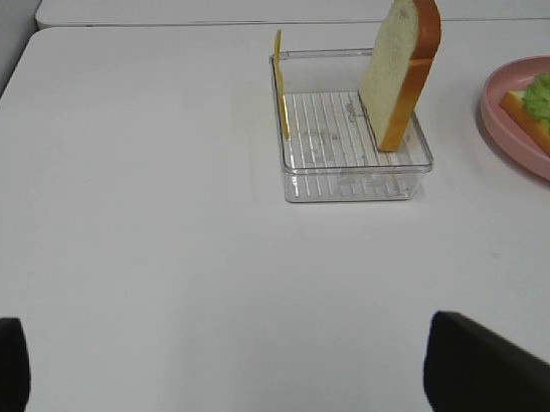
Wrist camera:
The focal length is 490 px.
> What lateral offset do the fingertips have to make up to be aligned with the slice @ <407, 39>?
A. 16.8 cm left B. 16.8 cm right
B.
> Along the line the hand is pointing, how far ahead of the fingertips does the slice @ <407, 39> lie?
A. 22.9 cm B. 37.3 cm C. 14.0 cm
B.
